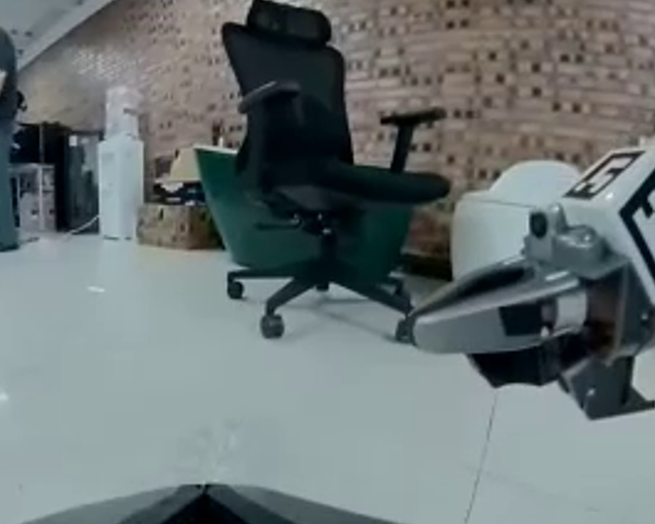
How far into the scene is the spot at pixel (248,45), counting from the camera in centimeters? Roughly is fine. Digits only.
121
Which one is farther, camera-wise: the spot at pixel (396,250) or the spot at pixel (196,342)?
spot at pixel (396,250)
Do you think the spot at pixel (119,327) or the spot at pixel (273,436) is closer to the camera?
spot at pixel (273,436)
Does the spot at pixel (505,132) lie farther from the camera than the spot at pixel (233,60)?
Yes.
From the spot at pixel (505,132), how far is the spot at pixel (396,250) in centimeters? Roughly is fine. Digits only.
85
